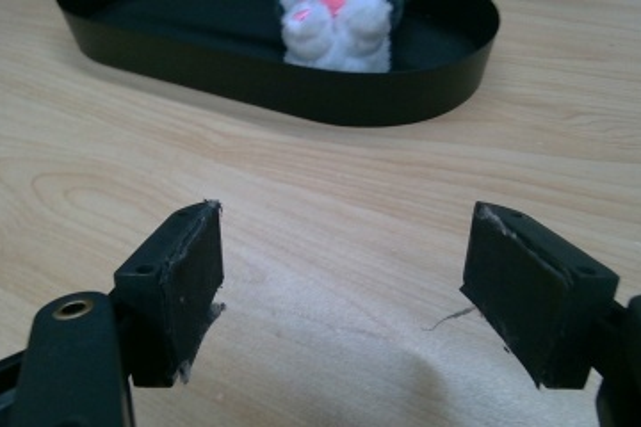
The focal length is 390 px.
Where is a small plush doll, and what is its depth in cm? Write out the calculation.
Pixel: (335, 31)
Opposite edges: (283, 36), (389, 36)
Apparent span = 389 − 283 = 106 px
Real span ≈ 4.9 cm
Distance = focal length × real span ÷ apparent span = 390 × 4.9 ÷ 106 = 18.0 cm
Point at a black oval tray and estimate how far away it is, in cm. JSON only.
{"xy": [148, 36], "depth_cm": 21.4}
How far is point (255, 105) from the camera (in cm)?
21.4
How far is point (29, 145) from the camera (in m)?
0.196
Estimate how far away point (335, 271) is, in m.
0.141
